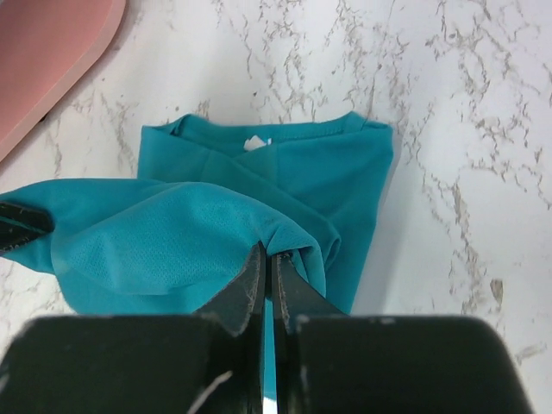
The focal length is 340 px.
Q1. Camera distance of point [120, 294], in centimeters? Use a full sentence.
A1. Relative to the camera, point [120, 294] sits at a depth of 18.4 cm.

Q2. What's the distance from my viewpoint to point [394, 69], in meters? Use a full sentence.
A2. Point [394, 69] has a depth from the camera of 0.261 m.

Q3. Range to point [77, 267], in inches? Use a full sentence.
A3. In this image, the depth of point [77, 267] is roughly 6.8 in.

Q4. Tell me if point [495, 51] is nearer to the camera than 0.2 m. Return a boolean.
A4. false

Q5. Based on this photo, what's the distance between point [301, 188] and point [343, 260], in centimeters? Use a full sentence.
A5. Point [301, 188] and point [343, 260] sit about 6.3 cm from each other.

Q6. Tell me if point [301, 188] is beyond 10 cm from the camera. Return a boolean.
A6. true

